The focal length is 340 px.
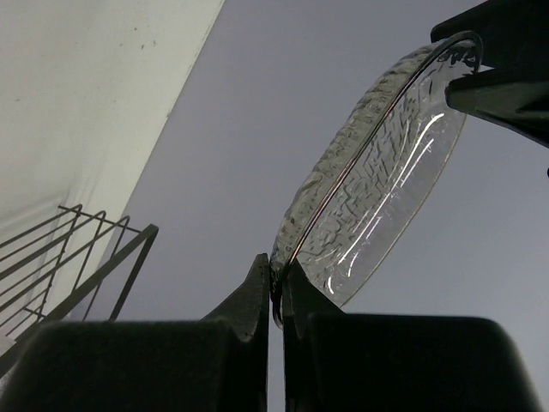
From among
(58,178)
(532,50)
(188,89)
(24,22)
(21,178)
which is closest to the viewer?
(532,50)

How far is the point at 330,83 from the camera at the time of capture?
595 millimetres

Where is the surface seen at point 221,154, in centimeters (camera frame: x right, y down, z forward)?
(-10.6, -10.1, 62.7)

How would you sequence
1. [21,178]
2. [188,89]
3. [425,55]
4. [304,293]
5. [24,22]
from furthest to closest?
[188,89] > [21,178] > [24,22] > [425,55] > [304,293]

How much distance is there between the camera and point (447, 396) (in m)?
0.029

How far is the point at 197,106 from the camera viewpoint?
60.4 cm

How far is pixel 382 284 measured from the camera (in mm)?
659

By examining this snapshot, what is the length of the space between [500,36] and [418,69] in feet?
0.301

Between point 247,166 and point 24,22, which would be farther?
point 247,166

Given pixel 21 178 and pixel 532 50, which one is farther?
pixel 21 178

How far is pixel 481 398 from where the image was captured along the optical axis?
29 millimetres

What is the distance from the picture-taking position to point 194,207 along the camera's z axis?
65.4cm

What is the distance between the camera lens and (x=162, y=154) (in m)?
0.626

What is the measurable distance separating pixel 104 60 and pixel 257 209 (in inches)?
14.96

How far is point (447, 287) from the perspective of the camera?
65.8cm

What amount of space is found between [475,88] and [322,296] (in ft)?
0.401

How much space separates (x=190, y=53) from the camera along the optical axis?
1.769 ft

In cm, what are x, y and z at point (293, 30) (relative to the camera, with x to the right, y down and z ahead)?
(2.6, -30.3, 57.1)

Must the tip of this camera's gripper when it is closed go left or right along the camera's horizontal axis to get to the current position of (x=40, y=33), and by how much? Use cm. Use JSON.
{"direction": "left", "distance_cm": 17.0}

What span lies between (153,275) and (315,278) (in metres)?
0.593

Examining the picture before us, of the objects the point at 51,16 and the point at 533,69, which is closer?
the point at 533,69

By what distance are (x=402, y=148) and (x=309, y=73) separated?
18.16 inches

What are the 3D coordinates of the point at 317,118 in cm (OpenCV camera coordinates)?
(7.1, -16.2, 61.1)

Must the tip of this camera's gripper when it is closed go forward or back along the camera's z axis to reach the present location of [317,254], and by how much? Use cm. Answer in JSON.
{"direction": "forward", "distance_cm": 2.3}

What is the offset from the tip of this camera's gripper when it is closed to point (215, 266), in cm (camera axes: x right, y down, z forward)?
(-12.6, 9.5, 53.9)

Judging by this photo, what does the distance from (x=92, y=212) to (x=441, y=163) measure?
1.616 feet

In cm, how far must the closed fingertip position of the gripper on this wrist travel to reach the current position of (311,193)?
4.5
